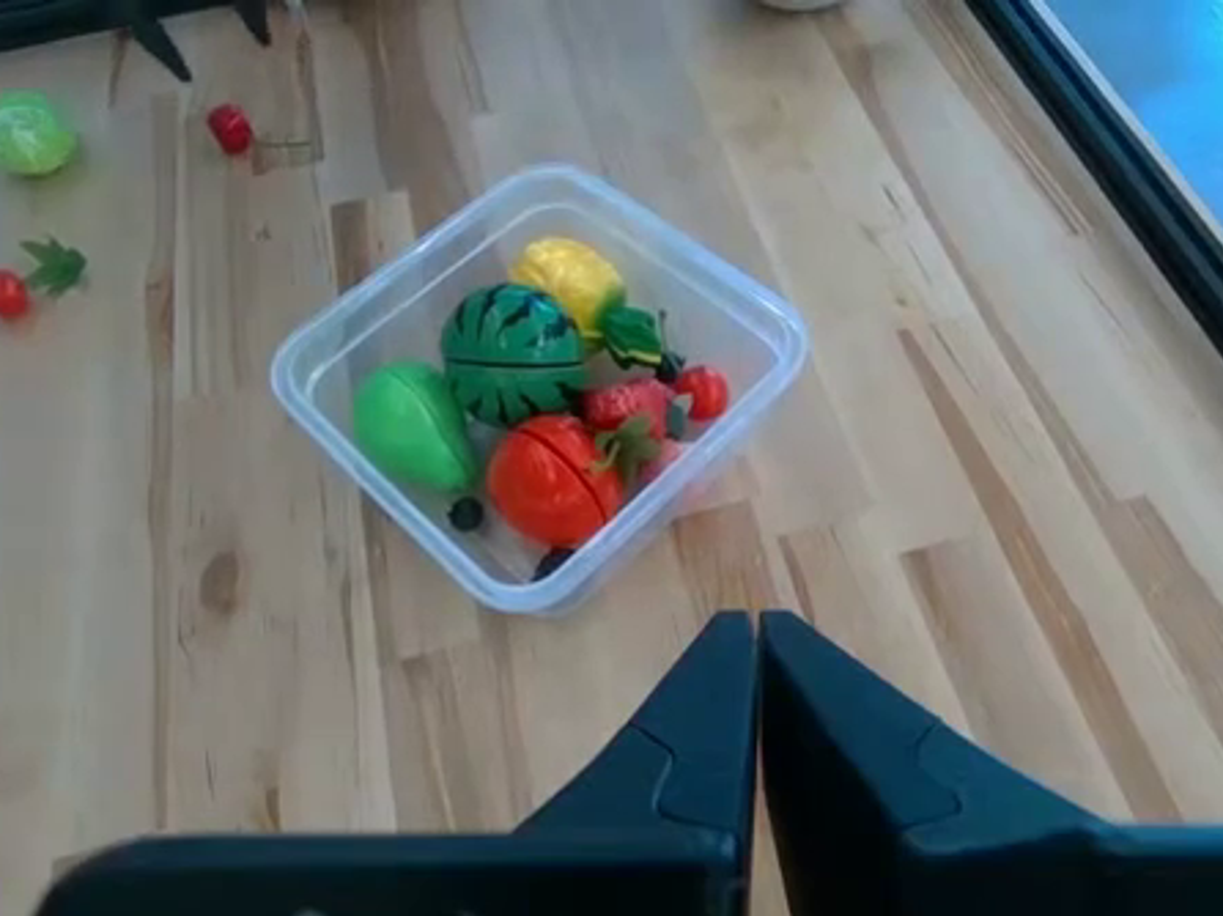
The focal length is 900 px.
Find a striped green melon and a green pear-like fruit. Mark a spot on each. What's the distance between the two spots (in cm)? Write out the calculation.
Striped green melon: pixel (511, 341), depth: about 36.5 cm
Green pear-like fruit: pixel (415, 440), depth: about 37.2 cm
Gap in the image plane: about 5.7 cm
Depth gap = 37.2 - 36.5 = 0.7 cm
Total distance = sqrt(gap in the image plane^2 + depth gap^2) = sqrt(5.7^2 + 0.7^2) = 5.7 cm
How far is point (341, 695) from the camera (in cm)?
36.6
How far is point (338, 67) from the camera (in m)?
0.549
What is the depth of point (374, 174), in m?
0.503
